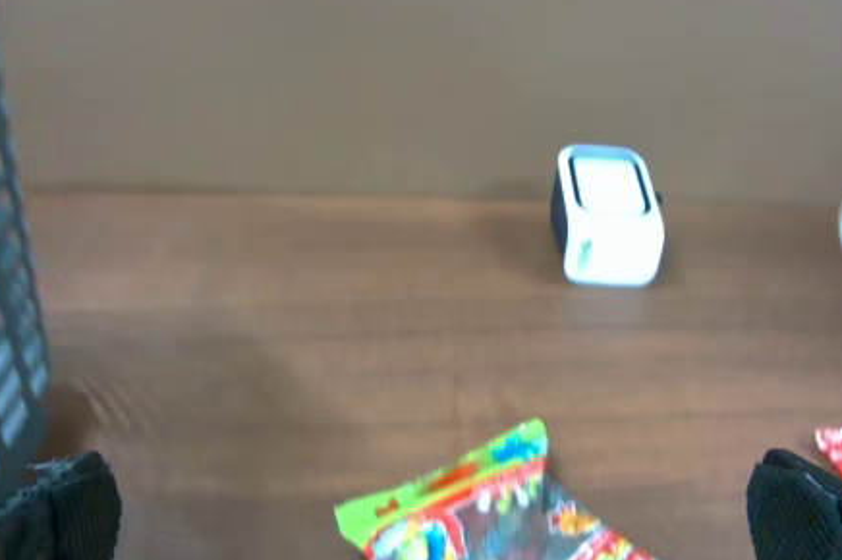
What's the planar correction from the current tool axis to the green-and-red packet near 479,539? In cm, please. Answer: 2.2 right, then 20.3 down
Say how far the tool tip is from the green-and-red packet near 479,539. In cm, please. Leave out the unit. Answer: 25.9
